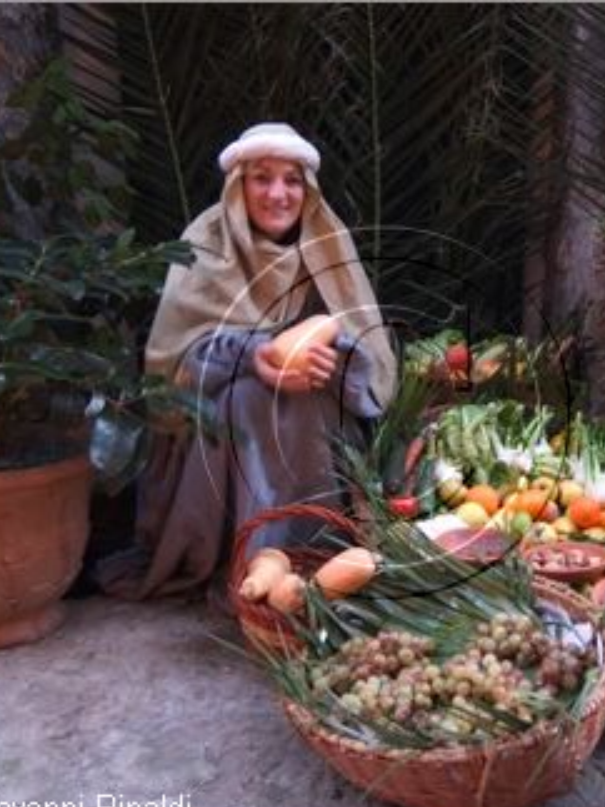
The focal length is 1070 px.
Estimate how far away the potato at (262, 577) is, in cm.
245.9
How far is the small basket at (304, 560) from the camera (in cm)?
242.0
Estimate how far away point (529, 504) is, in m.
2.824
